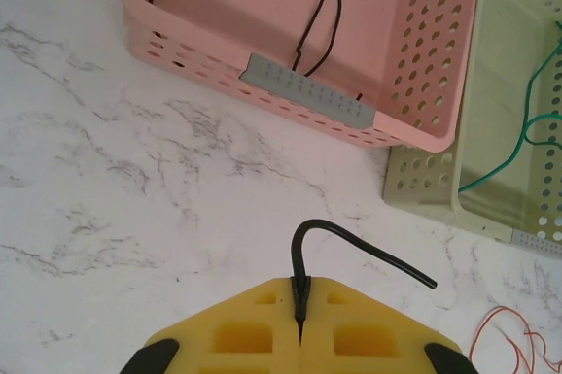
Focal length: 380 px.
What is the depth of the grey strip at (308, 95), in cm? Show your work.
Physical size: about 1.3 cm
Opposite edges: (304, 105), (315, 82)
Size in the image = sqrt((315 - 304)^2 + (105 - 82)^2) = 25 px
Depth = focal length * physical size / size in the image = 380 * 1.3 / 25 = 19.8 cm
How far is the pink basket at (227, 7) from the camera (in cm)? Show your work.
Physical size: about 21.9 cm
Opposite edges: (130, 51), (468, 51)
Size in the image = 468 - 130 = 338 px
Depth = focal length * physical size / size in the image = 380 * 21.9 / 338 = 24.6 cm
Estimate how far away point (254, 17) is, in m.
0.276
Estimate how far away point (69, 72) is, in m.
0.224
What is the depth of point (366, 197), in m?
0.315
